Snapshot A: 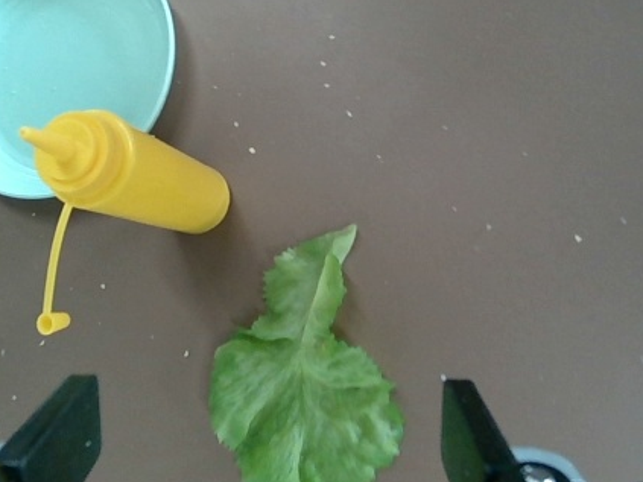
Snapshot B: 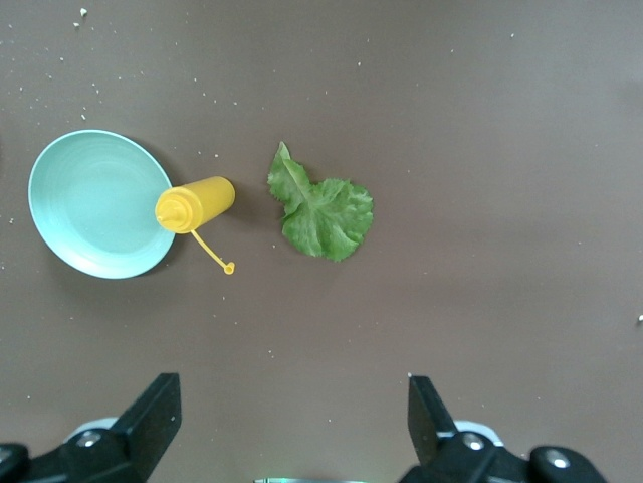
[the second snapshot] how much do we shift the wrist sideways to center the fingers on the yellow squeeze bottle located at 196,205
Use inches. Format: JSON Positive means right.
{"right_in": -5}
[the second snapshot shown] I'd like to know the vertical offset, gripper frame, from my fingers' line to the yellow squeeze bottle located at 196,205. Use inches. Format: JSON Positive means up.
{"up_in": 3}
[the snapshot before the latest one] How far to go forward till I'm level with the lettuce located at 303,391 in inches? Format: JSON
{"result_in": 7}
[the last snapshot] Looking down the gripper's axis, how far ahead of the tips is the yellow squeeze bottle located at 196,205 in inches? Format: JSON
{"result_in": 9}
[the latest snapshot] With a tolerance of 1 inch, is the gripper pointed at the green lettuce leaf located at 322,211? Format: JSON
{"result": false}
